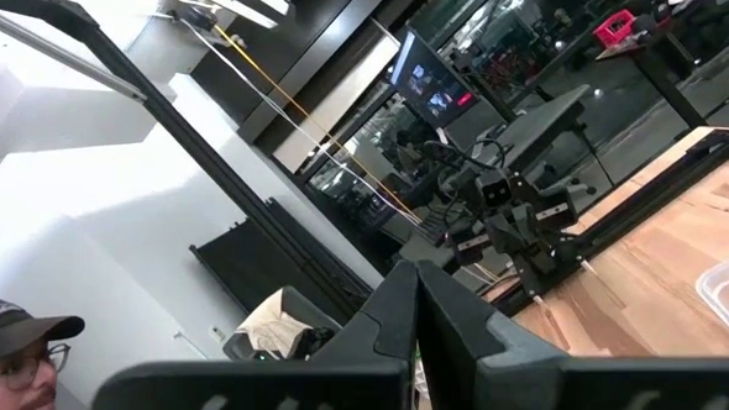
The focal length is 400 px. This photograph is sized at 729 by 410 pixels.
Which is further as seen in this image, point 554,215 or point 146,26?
point 146,26

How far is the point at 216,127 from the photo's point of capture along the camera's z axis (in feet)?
12.329

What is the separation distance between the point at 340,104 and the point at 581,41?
210.0 centimetres

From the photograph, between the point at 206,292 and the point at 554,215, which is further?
the point at 206,292

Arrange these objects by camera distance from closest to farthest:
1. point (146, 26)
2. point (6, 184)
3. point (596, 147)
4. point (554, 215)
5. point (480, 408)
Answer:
point (480, 408) → point (554, 215) → point (6, 184) → point (146, 26) → point (596, 147)

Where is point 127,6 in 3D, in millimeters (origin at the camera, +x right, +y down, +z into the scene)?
(-1705, -1431, 2949)

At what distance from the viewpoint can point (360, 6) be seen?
3.401m

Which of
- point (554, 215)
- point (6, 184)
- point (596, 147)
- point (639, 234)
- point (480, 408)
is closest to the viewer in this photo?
point (480, 408)

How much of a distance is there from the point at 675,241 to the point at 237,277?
3.116 meters

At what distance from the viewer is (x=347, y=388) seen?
3.5cm

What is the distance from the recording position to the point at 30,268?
2973 millimetres

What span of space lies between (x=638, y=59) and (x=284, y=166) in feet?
9.449

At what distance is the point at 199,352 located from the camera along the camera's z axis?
9.570 feet

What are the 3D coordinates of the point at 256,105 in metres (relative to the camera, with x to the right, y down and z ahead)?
(-0.986, -0.912, 3.721)

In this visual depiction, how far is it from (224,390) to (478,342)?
0.040 meters

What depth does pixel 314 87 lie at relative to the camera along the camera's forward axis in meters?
3.644

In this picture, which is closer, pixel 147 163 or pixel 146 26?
pixel 146 26

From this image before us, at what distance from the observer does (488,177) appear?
1.998 ft

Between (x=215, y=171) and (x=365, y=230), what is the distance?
312.7 cm

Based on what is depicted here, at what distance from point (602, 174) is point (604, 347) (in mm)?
2951

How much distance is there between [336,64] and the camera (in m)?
3.571

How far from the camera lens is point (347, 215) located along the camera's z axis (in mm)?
3916

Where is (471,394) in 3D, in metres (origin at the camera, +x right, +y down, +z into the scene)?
(0.016, 0.029, 0.060)
